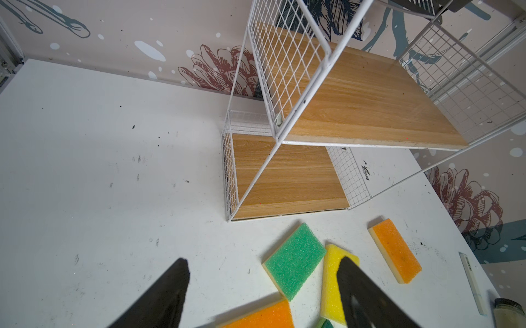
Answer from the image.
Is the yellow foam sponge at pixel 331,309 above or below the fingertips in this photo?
In the photo, the yellow foam sponge at pixel 331,309 is below the fingertips.
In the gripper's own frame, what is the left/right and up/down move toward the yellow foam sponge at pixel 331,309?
Needs 0.122 metres to the right and 0.271 metres down to point at the yellow foam sponge at pixel 331,309.
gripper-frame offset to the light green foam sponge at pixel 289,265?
The hand-frame displacement from the fingertips to the light green foam sponge at pixel 289,265 is 0.052 metres to the right, 0.219 metres down and 0.154 metres forward.
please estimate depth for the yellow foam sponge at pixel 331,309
Close to 0.319 metres.
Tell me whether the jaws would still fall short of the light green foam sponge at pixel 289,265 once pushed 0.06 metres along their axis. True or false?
True
